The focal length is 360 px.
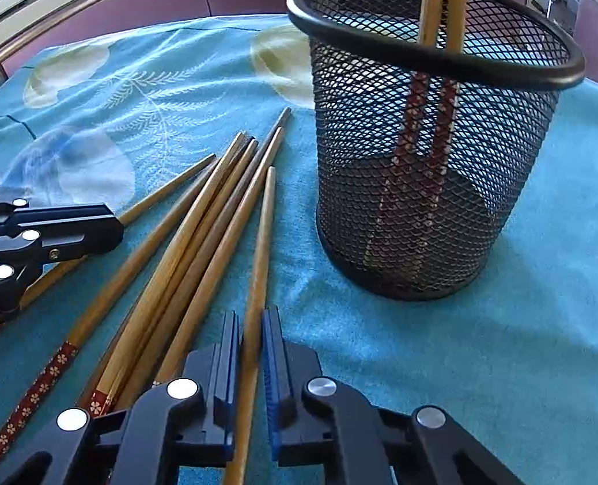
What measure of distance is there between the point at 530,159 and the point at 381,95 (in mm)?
51

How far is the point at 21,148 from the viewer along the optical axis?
22.5 centimetres

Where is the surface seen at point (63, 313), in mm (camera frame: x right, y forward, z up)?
(-107, 134, -34)

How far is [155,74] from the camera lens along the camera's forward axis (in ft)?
0.832

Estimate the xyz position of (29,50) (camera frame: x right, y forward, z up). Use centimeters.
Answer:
(-50.6, 46.0, 37.7)

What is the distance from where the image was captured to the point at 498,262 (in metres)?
0.139

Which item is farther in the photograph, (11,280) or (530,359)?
(530,359)

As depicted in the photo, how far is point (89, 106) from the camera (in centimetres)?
24.3

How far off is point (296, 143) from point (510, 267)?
128 millimetres

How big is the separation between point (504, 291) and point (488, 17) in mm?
108

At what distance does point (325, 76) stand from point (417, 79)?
29 millimetres

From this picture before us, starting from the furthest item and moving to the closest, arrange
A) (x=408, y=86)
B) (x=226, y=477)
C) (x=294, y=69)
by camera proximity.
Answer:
(x=294, y=69), (x=226, y=477), (x=408, y=86)

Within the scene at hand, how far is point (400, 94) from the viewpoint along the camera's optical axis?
7.4cm

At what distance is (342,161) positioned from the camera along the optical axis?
0.105m

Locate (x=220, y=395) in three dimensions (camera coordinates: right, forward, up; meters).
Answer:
(-0.018, 0.079, -0.038)

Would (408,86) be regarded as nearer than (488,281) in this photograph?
Yes

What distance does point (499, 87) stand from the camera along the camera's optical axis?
58mm

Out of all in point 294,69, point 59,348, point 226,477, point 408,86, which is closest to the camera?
point 408,86

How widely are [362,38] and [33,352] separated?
17.3cm

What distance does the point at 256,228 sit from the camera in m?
0.158

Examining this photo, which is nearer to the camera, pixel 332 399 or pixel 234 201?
pixel 332 399

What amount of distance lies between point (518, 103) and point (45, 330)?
19.4cm

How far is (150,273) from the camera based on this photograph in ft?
0.480
